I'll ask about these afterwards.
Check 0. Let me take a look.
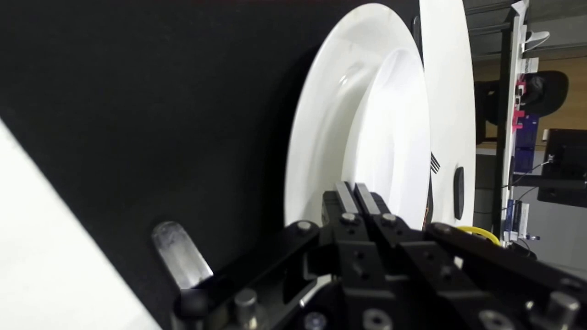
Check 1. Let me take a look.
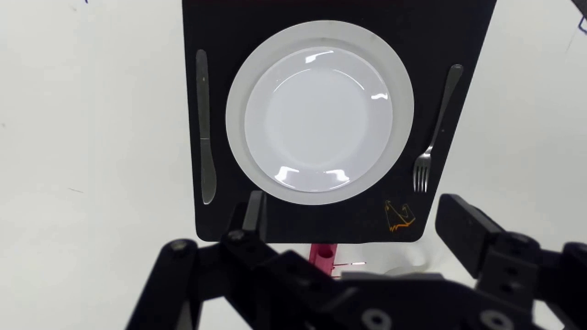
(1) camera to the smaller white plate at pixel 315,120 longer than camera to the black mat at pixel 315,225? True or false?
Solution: False
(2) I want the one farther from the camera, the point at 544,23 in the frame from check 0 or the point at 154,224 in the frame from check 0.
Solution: The point at 544,23 in the frame from check 0
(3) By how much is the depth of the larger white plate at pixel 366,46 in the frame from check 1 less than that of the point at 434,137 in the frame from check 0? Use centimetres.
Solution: 7.0 cm
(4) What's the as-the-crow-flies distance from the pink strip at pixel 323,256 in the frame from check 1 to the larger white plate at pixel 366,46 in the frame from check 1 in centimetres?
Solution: 32.1 cm
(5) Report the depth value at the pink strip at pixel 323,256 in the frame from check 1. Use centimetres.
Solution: 50.6 cm
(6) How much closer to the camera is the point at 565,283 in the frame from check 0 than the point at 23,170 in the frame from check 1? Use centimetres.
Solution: 32.4 cm
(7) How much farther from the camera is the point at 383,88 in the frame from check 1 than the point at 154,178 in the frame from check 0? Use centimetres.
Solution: 27.4 cm
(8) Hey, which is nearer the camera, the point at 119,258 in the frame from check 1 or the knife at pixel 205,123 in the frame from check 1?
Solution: The knife at pixel 205,123 in the frame from check 1
